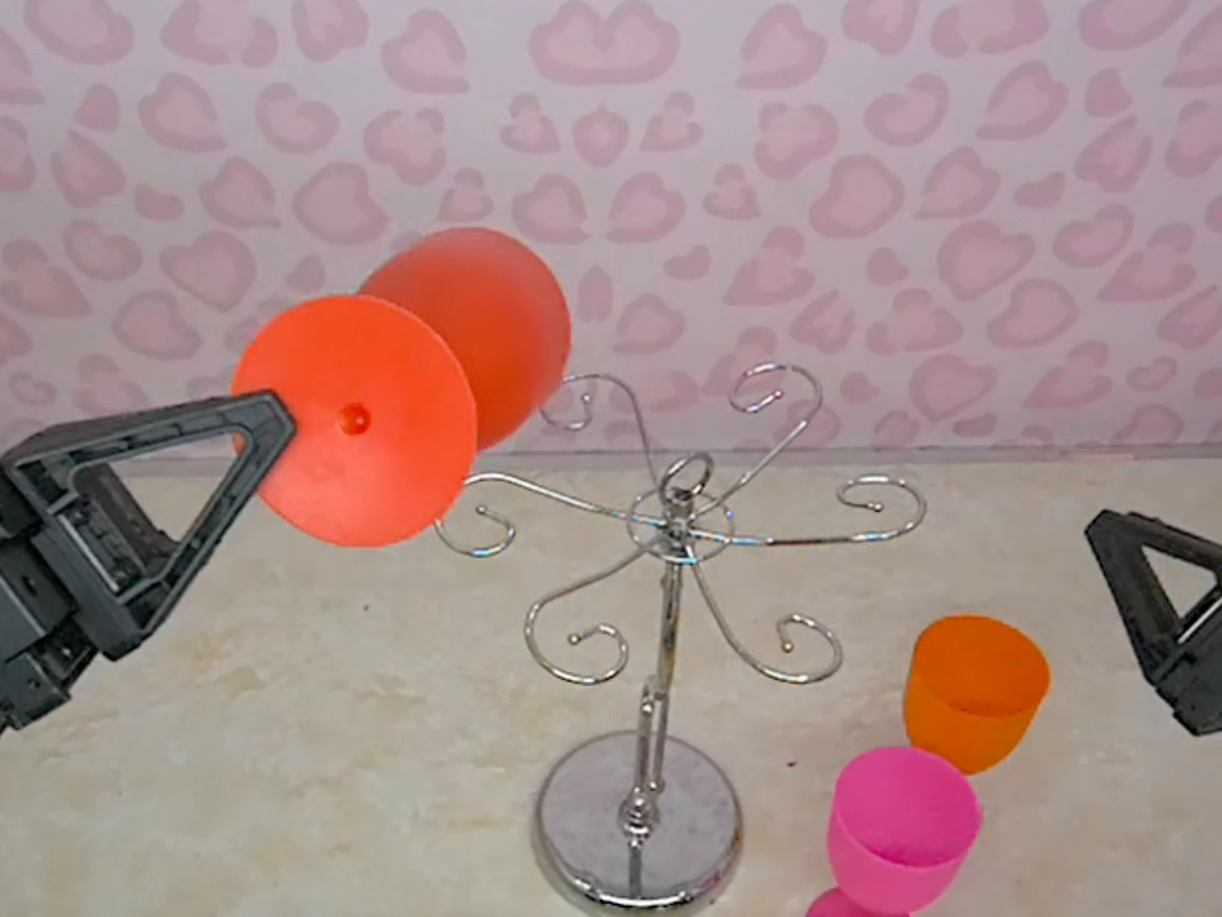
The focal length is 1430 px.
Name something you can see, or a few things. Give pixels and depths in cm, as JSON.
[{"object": "pink wine glass", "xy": [902, 826], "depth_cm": 87.6}]
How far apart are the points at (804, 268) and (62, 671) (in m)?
0.843
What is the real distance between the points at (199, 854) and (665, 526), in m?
0.442
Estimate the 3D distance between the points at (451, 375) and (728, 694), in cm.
70.2
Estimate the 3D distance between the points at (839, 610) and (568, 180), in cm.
39.3
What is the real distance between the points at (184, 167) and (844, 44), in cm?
47.9
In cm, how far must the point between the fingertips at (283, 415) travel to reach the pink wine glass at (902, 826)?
57.8
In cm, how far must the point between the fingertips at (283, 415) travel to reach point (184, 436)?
3.0
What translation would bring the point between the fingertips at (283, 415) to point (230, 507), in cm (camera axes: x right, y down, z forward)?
-1.6, 2.8, -0.1
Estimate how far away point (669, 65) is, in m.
0.996
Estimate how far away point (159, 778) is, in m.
1.038
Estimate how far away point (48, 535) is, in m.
0.428
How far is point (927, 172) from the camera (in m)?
1.062
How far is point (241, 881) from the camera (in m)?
0.980
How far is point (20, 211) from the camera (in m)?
1.069
